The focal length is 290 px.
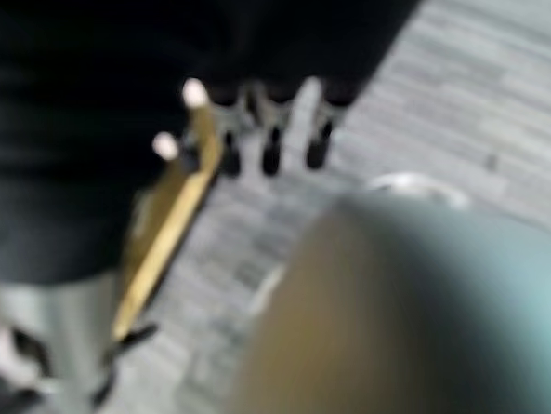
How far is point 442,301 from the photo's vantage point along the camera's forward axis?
102mm

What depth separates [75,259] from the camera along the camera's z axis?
0.120 metres

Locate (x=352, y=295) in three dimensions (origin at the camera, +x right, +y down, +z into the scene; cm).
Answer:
(3.2, 3.7, 12.3)

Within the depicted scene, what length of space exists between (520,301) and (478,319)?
15mm

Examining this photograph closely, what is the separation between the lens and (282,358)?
139 millimetres

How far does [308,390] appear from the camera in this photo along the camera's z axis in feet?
0.380

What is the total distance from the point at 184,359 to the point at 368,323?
2.363 feet

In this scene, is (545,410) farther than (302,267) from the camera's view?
No

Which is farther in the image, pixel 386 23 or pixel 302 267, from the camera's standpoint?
pixel 302 267

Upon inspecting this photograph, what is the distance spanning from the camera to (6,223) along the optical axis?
0.099m

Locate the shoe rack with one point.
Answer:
[165,225]

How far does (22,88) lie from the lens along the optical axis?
7.0 centimetres

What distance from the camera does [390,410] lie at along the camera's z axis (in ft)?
0.296

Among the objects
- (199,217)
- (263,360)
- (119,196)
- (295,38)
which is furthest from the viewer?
(199,217)

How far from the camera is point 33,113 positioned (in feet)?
0.247

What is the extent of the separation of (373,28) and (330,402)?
4.64 inches

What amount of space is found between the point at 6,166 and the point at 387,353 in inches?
5.28

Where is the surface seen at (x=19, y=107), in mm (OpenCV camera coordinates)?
(-66, -26, 73)
